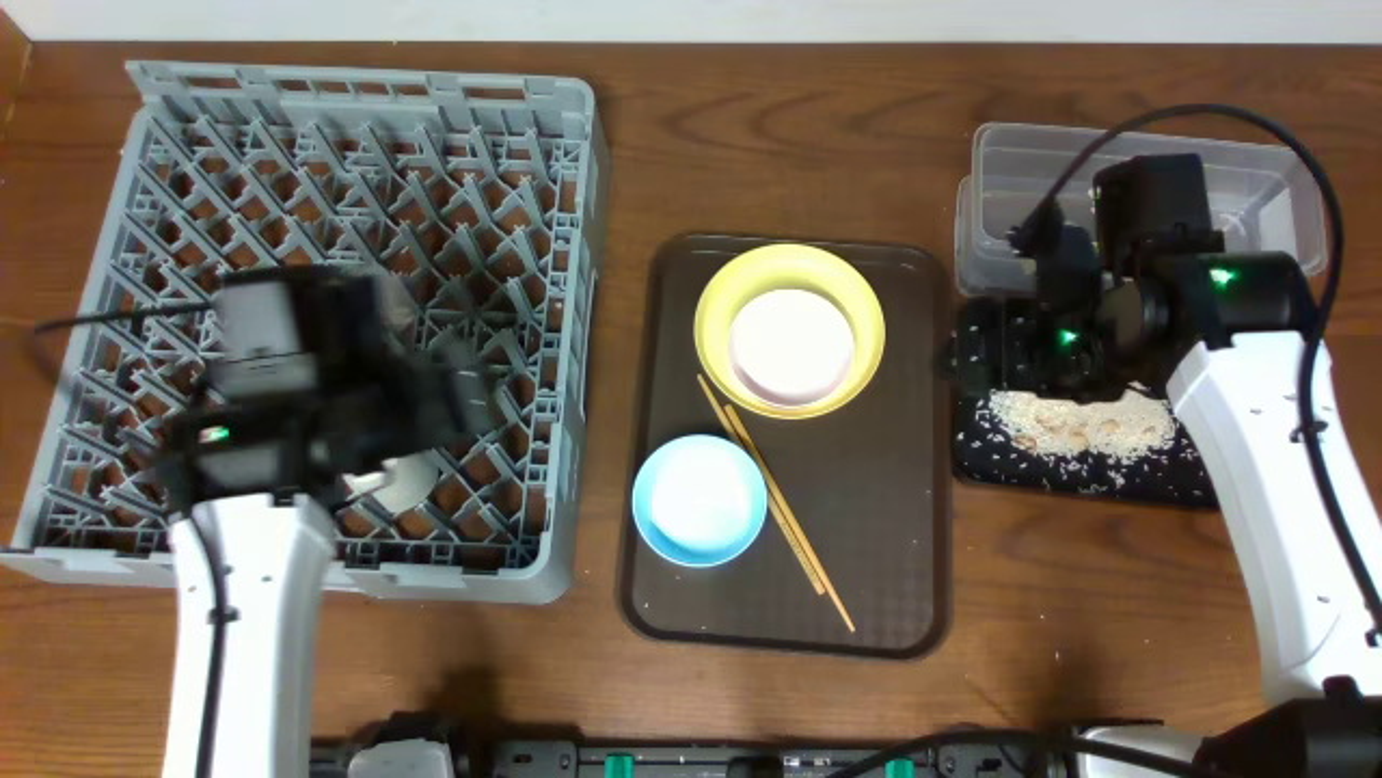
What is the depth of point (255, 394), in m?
0.544
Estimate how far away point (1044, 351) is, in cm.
66.5
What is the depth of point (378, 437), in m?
0.611
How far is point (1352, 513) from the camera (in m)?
0.442
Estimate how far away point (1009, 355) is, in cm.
67.0
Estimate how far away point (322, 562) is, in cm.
49.5
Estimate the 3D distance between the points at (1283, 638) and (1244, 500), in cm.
6.7
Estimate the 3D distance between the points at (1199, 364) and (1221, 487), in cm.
6.3
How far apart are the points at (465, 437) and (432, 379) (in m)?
0.044
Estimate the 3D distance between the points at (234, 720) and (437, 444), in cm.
26.1
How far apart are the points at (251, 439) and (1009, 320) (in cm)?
47.9
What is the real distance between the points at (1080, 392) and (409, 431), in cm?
45.7
